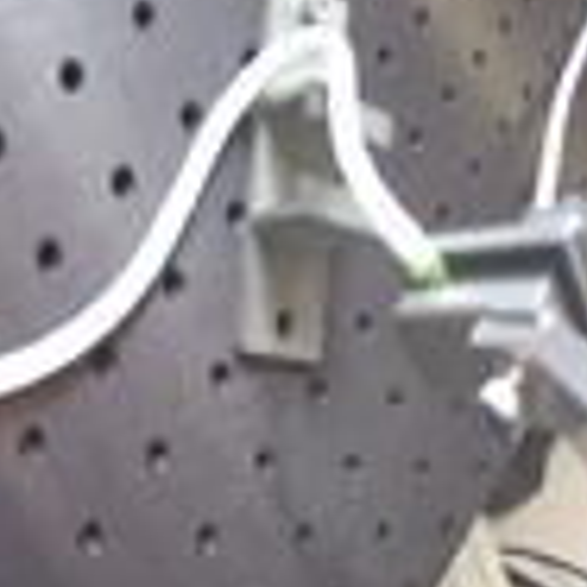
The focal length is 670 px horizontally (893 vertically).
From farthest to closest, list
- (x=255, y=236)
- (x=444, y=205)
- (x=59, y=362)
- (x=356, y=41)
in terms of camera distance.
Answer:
(x=444, y=205)
(x=356, y=41)
(x=255, y=236)
(x=59, y=362)

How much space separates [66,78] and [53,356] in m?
0.061

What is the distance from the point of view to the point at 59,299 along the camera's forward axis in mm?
157

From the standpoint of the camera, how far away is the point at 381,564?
0.735 feet

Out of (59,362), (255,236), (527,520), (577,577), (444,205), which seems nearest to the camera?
(59,362)

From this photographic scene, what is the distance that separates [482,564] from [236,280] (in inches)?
14.16

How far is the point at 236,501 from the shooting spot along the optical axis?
0.188 meters

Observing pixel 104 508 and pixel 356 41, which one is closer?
pixel 104 508

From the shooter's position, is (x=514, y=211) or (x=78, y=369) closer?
(x=78, y=369)

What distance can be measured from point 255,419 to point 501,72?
15.8 cm

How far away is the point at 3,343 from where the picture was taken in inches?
5.85

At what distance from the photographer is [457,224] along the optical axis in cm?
24.7

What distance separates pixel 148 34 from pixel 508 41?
167 mm

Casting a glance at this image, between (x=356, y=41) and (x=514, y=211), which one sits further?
(x=514, y=211)

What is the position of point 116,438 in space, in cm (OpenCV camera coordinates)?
(-4.6, 2.8, 16.6)

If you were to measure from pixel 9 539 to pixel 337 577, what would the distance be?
0.108 meters

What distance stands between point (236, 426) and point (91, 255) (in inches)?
2.21

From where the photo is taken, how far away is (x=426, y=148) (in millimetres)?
236

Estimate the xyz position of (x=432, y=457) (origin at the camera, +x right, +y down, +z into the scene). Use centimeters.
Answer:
(5.1, 4.5, 23.9)

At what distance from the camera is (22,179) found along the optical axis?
15.1 cm

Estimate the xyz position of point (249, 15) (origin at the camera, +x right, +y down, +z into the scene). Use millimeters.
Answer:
(-13, -62, 190)

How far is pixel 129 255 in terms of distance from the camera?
0.169 metres

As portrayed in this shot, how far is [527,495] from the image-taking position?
127.6cm
